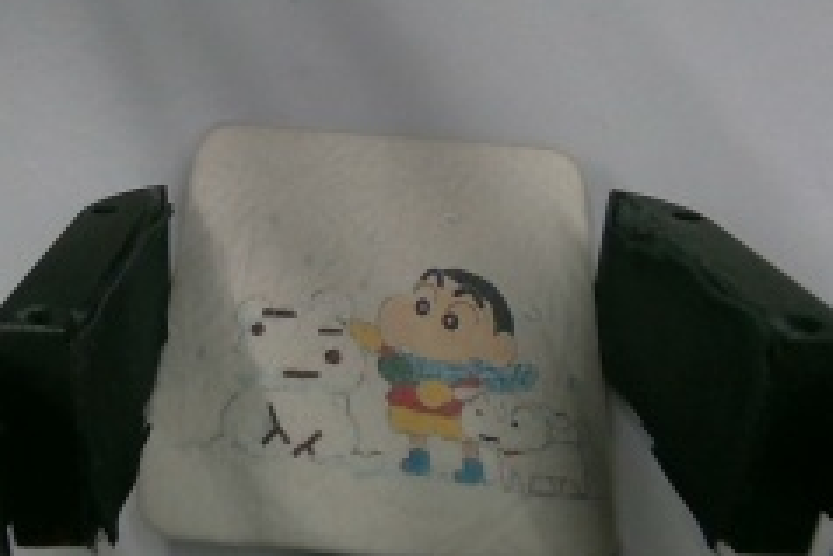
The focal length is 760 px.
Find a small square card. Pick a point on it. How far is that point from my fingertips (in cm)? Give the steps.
Where the fingertips would meet: at (367, 229), depth ≈ 11.2 cm
Small square card: at (376, 407), depth ≈ 8.0 cm
Ahead = object depth - fingertip depth = 8.0 - 11.2 = -3.2 cm
Right of the fingertips ≈ -0.2 cm
Down from the fingertips ≈ 1.7 cm
Total distance = sqrt(ahead^2 + right^2 + down^2) = sqrt((-3.2)^2 + (-0.2)^2 + 1.7^2) = 3.6 cm
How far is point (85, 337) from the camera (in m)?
0.07
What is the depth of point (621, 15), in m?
0.14
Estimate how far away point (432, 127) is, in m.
0.12
